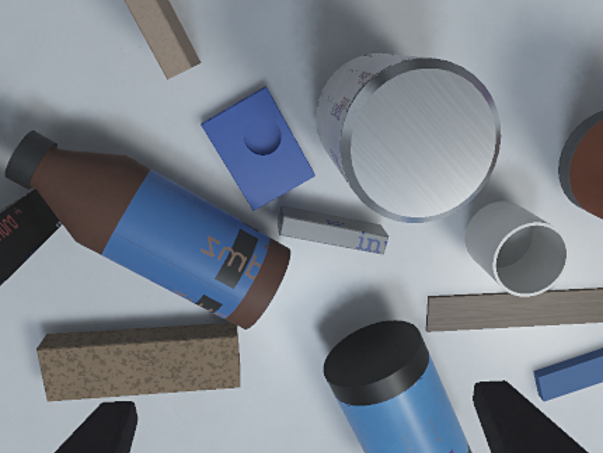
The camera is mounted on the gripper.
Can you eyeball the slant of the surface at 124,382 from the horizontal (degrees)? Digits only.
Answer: 0
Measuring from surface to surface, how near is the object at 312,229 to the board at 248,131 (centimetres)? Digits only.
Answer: 0.7
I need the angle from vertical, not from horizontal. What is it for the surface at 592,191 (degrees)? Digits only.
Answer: 0
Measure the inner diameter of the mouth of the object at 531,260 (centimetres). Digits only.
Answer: 4.4
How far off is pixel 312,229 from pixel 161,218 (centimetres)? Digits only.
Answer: 9.0
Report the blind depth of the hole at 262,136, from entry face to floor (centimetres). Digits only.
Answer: 0.7
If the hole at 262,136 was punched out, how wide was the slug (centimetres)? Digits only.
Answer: 2.2
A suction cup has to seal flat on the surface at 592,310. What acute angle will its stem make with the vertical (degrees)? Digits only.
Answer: 0
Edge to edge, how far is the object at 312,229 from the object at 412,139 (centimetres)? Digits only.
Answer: 2.9
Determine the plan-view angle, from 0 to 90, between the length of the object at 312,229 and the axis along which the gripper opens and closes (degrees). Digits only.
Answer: 15
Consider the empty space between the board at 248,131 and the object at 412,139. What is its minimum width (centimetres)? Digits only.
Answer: 1.2
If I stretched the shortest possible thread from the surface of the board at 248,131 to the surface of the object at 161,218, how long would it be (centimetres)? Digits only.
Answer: 1.1
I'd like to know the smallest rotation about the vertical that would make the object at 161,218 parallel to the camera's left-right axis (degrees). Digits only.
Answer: 33
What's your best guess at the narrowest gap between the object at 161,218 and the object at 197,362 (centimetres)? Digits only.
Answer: 1.3
